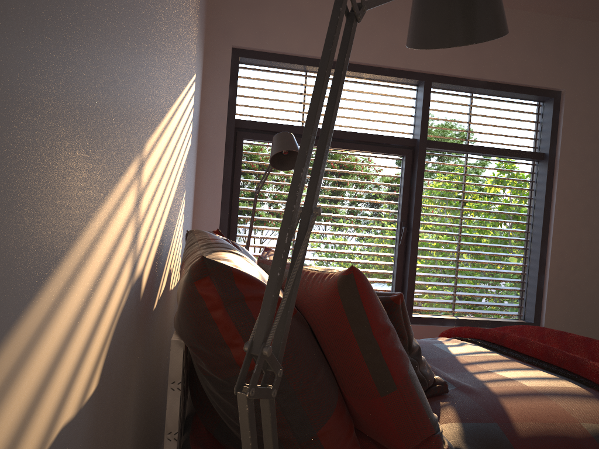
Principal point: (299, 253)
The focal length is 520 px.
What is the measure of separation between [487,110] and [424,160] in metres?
0.74

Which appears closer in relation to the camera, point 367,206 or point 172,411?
point 172,411

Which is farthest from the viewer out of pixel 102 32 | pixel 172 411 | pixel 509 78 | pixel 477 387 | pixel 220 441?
pixel 509 78

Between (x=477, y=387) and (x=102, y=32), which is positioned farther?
(x=477, y=387)

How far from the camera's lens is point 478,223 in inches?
167

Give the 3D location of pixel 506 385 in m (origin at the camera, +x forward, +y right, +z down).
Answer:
(1.86, 0.74, 0.48)

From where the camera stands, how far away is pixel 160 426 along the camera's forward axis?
2084 millimetres

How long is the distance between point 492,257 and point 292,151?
2165 mm

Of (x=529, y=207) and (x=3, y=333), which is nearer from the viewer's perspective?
(x=3, y=333)

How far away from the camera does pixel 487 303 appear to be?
4278 millimetres

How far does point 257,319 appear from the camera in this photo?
0.45m

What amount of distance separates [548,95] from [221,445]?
3963 millimetres

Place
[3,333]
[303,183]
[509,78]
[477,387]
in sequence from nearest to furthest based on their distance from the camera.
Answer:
[3,333] → [303,183] → [477,387] → [509,78]

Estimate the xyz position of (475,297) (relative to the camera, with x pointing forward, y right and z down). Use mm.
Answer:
(4261, 1451, 369)

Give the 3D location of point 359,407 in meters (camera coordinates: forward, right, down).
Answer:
(1.34, 0.15, 0.40)

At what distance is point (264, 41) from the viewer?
372 cm

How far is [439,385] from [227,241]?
34.4 inches

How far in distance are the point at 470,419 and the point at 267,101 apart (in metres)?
2.97

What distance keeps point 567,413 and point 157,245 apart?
1.38m

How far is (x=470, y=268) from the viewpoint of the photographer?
424cm

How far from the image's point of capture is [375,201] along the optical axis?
4.09 metres

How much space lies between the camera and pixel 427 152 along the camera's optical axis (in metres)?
4.14

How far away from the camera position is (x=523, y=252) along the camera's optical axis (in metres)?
4.31
